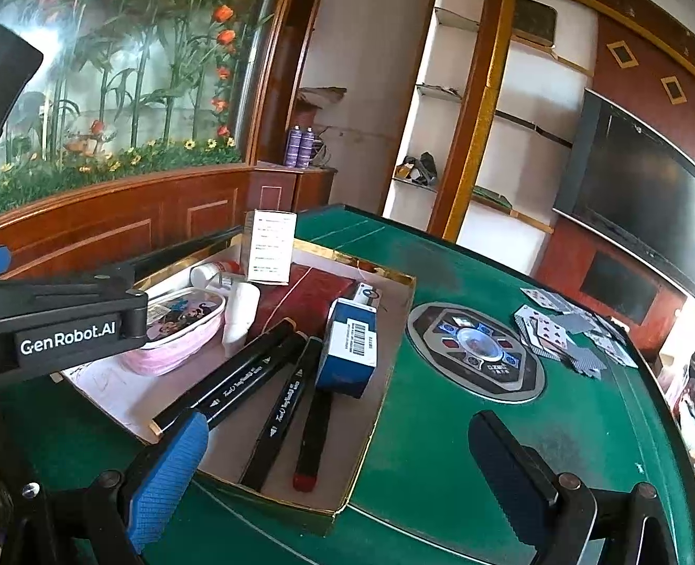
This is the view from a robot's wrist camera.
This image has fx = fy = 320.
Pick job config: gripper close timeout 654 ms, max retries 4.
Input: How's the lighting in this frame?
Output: It's a daylit indoor scene, bright enough to make out the table and the items on it.
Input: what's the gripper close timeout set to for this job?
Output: 654 ms
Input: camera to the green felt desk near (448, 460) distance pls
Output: roughly 0.205 m
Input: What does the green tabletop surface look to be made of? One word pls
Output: Felt
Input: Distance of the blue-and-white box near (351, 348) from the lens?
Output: roughly 0.217 m
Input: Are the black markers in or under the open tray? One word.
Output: In
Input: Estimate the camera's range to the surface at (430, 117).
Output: roughly 1.505 m
